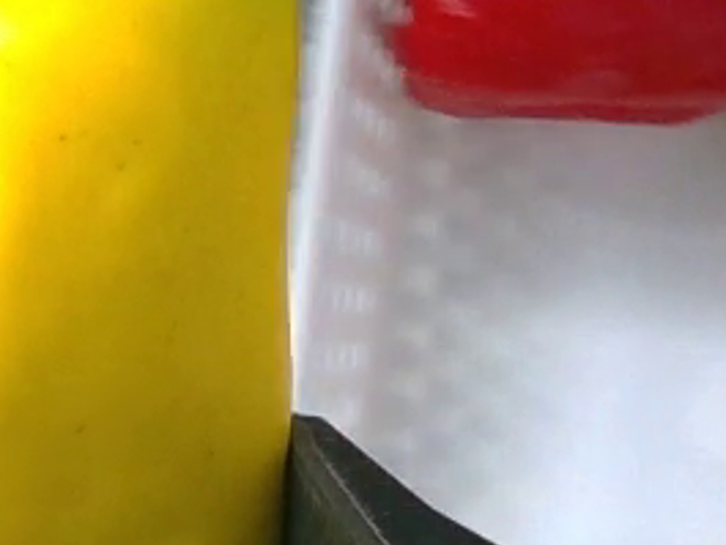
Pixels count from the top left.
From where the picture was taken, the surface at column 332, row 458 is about 12.2 centimeters away.
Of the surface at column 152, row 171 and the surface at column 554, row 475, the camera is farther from the surface at column 554, row 475.
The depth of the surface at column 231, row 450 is 12.5 centimeters.
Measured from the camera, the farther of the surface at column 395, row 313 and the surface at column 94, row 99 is the surface at column 395, row 313.
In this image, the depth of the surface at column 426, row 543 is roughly 10.0 centimeters.
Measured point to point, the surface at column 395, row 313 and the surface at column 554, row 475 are 5.9 centimeters apart.
